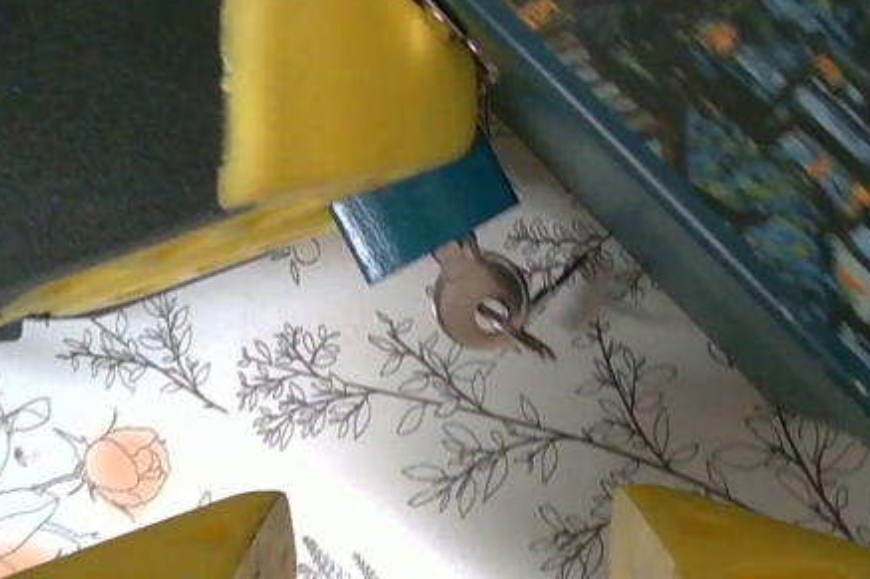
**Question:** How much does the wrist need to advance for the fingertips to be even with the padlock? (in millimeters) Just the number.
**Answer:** 26

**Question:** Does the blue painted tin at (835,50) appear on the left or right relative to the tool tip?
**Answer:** right

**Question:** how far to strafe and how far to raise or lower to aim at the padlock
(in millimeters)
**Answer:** left by 6; up by 28

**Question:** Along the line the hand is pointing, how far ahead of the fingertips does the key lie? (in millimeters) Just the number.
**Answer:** 60

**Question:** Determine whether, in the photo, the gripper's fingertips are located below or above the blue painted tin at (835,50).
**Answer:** below

